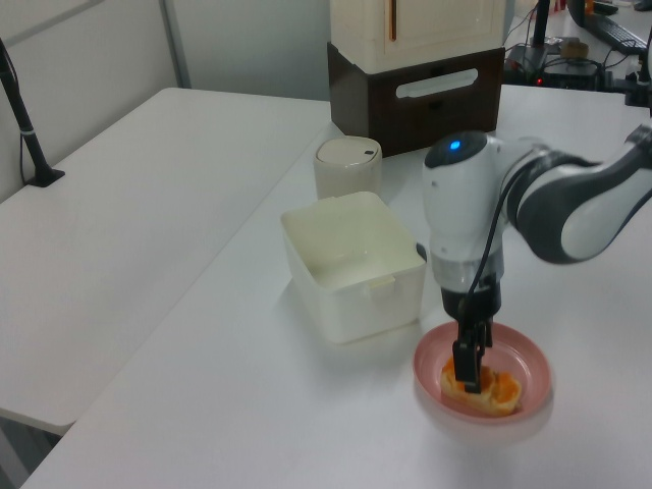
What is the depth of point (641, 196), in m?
0.64
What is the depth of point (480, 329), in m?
0.81
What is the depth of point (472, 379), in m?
0.79
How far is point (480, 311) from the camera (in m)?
0.77
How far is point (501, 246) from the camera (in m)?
0.74
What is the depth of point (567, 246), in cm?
63.1
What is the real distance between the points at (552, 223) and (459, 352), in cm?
22.6
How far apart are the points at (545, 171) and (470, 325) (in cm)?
22.6
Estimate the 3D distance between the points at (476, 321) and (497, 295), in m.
0.04
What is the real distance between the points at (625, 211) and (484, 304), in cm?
20.4
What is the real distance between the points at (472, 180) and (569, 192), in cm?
10.1
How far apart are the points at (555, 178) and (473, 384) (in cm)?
31.2
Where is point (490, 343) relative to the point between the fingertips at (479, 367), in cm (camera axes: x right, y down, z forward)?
2.2, -2.9, 2.5
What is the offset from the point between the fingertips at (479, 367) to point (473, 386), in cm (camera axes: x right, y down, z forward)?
-2.1, 1.5, -5.4
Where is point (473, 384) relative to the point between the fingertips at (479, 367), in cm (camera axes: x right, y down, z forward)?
-2.2, 1.2, -5.6
